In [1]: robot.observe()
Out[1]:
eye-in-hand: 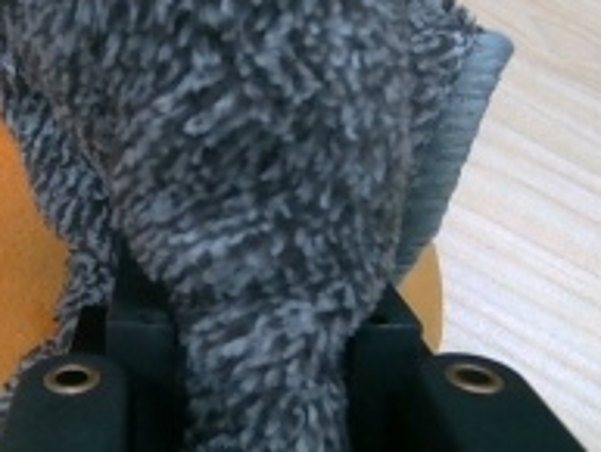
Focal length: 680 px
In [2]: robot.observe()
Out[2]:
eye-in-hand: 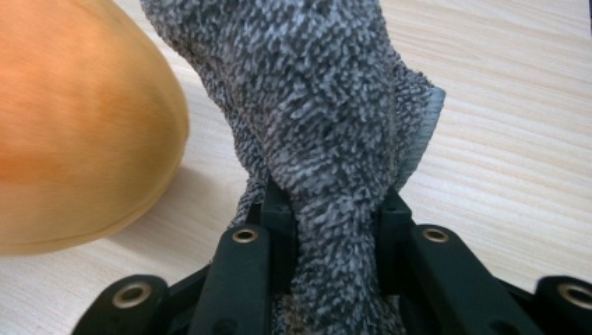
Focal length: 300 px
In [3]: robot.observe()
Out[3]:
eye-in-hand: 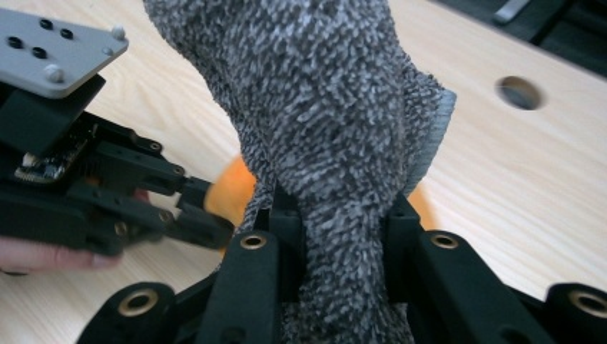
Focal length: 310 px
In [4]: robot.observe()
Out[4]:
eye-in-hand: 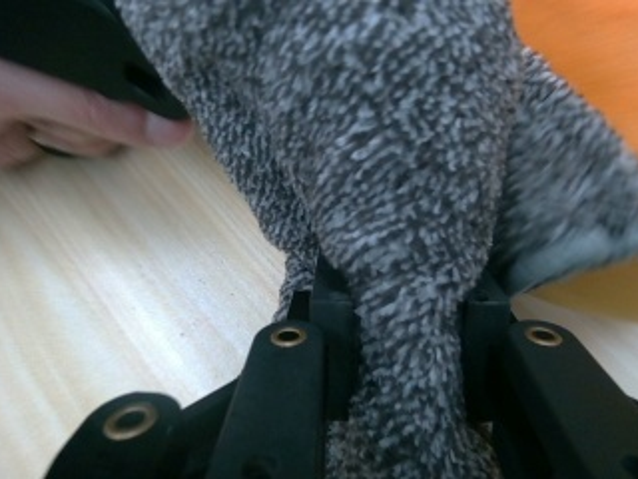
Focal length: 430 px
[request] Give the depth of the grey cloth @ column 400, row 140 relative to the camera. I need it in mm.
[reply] 69mm
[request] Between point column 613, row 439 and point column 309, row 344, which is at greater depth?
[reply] point column 309, row 344
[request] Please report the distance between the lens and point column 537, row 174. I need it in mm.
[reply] 87mm
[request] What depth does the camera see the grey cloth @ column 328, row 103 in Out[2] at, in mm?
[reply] 72mm
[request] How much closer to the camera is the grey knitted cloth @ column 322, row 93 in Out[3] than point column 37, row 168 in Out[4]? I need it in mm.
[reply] 137mm
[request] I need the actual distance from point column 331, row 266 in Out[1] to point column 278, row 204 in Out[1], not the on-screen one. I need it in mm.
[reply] 10mm
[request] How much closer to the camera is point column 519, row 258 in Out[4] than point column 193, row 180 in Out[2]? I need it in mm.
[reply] 106mm
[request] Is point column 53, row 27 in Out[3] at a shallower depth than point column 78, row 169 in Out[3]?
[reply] yes
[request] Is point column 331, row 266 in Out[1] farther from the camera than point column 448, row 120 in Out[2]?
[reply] no
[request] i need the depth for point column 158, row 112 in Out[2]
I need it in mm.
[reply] 141mm
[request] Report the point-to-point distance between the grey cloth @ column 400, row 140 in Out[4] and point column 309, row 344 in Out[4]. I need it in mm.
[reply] 35mm
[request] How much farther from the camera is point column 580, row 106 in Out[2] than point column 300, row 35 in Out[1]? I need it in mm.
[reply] 144mm
